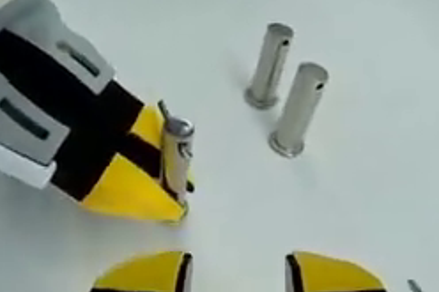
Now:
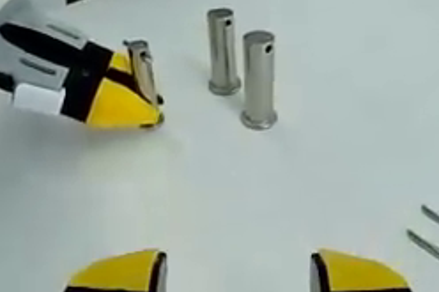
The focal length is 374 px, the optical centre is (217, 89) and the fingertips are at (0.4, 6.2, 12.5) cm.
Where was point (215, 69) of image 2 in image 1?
[256, 80]
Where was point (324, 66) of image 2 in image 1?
[361, 106]
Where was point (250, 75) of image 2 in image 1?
[292, 103]
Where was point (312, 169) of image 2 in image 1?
[323, 212]
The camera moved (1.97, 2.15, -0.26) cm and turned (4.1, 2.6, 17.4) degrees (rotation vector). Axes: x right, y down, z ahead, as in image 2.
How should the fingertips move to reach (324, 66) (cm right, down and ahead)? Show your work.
In image 1: (361, 106)
Lens distortion: small
Corrected for the turn = (361, 106) rotated by (-4.1, -2.6, -17.4) degrees = (345, 91)
Parallax in y = 91 − 66 = 25 px
Pixels from centre = 91 − 89 = 2 px
Depth = (focal length × move down − pixels from centre × move ahead) ÷ parallax = (374 × 2.15 − 2 × (-0.26)) ÷ 25 = (804.1 − (-0.52)) ÷ 25 = 804.62 ÷ 25 = 32.2 cm
Right of the camera ≈ 9.5 cm
Down from the camera ≈ -2.0 cm
From the fingertips = (right, down, depth) − fingertips = (9.5, -2.0, 32.2) − (0.4, 6.2, 12.5) = (9.1, -8.2, 19.7) cm
If I closed now, would that point be between the fingertips? no
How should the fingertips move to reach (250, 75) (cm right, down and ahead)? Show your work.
In image 1: (292, 103)
Lens distortion: small
Corrected for the turn = (292, 103) rotated by (-4.1, -2.6, -17.4) degrees = (280, 109)
Parallax in y = 109 − 75 = 34 px
Pixels from centre = 109 − 89 = 20 px
Depth = (focal length × move down − pixels from centre × move ahead) ÷ parallax = (374 × 2.15 − 20 × (-0.26)) ÷ 34 = (804.1 − (-5.2)) ÷ 34 = 809.3 ÷ 34 = 23.8 cm
Right of the camera = (x − centre x) × depth ÷ focal length = (250 − 217) × 23.8 ÷ 374 = 2.1 cm
Down from the camera = (y − centre y) × depth ÷ focal length = (75 − 89) × 23.8 ÷ 374 = -0.9 cm
From the fingertips = (right, down, depth) − fingertips = (2.1, -0.9, 23.8) − (0.4, 6.2, 12.5) = (1.7, -7.1, 11.3) cm
If I closed now, would that point be between the fingertips? no
